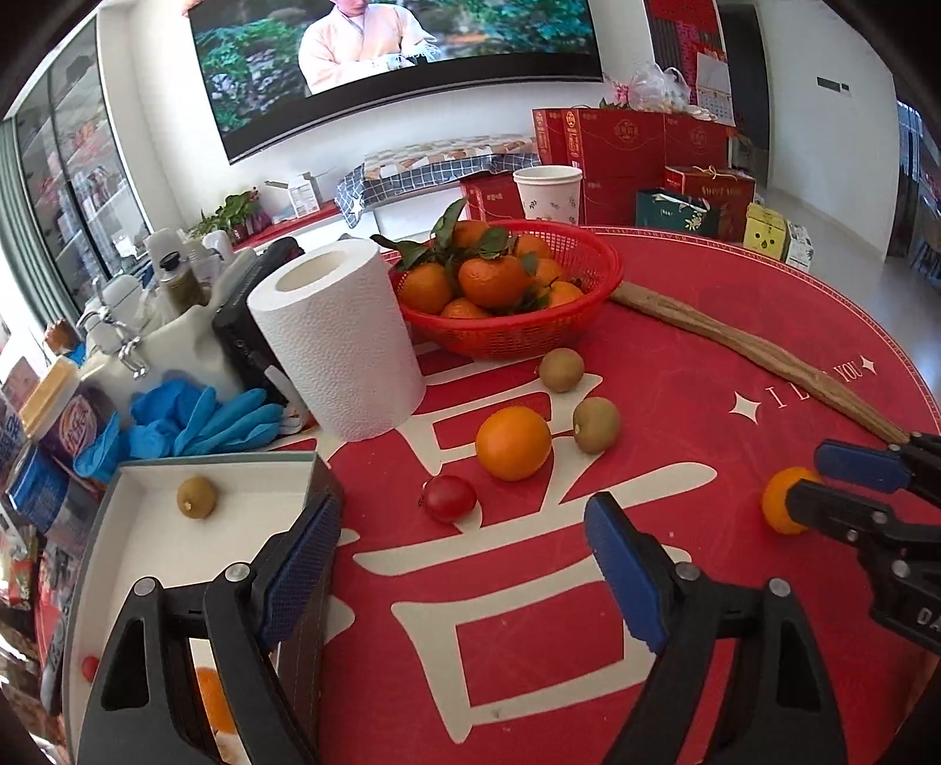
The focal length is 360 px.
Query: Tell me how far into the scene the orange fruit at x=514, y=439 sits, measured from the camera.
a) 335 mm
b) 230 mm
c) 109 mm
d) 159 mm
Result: d
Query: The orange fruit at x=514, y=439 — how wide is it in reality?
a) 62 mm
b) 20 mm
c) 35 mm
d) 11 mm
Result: c
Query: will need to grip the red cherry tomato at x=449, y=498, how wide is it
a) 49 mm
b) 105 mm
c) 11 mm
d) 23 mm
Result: d
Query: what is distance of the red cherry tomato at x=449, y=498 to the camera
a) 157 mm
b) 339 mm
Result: a
